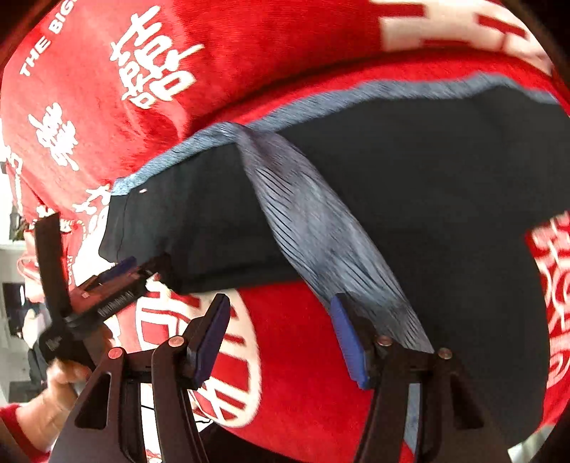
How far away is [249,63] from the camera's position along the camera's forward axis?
17.8 centimetres

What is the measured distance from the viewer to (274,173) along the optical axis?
0.175m

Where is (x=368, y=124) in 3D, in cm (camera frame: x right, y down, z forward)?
(7.4, -9.9, 15.7)

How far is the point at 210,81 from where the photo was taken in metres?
0.197

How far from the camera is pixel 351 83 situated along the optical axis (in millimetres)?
175

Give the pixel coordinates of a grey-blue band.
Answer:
[320,232]

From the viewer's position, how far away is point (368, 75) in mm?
166

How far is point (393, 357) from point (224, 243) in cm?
17.7

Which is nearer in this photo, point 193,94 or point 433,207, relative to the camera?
point 433,207

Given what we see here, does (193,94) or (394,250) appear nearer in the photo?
(394,250)

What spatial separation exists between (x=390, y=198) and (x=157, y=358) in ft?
0.541

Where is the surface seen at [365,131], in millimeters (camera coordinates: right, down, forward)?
(71, -91, 157)

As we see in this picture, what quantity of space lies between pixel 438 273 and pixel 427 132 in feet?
0.360

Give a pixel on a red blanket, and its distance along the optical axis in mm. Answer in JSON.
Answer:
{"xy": [303, 356], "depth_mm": 153}

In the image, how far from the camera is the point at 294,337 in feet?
0.522

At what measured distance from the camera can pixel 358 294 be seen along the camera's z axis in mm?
135

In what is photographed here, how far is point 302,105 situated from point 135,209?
31.0 cm

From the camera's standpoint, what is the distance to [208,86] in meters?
0.204
